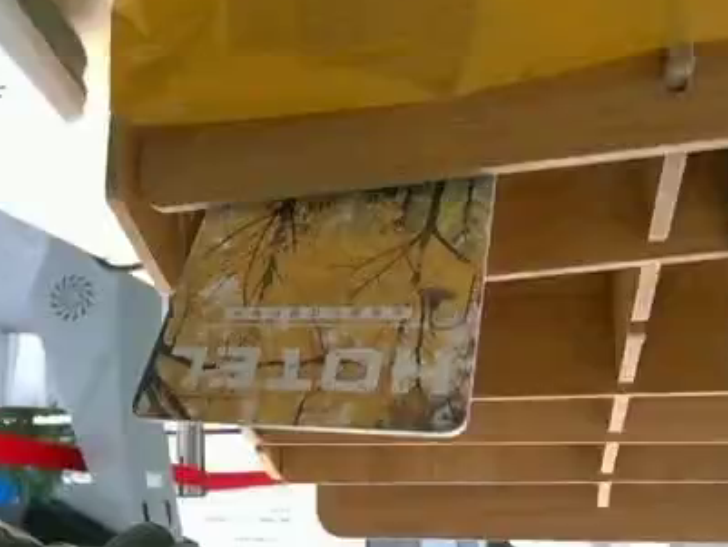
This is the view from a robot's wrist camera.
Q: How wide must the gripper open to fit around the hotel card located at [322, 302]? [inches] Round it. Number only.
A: 2
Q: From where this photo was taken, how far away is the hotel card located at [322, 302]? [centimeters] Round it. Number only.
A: 13
